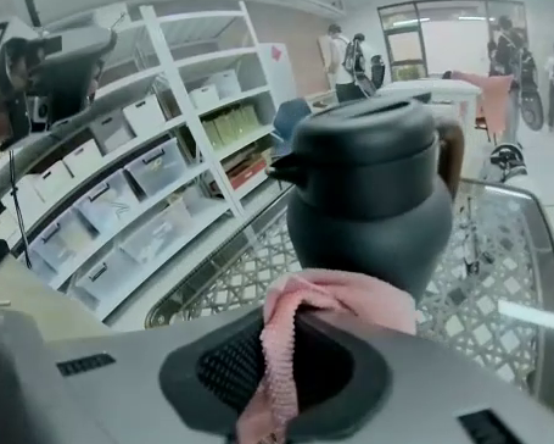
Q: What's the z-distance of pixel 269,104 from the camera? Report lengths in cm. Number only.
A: 183.0
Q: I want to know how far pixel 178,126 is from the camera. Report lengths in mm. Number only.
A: 1559
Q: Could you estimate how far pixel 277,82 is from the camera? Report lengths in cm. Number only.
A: 173.9
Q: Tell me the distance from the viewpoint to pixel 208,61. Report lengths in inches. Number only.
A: 48.9
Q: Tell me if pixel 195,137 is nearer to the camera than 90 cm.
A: no
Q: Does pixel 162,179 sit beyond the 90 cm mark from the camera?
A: yes
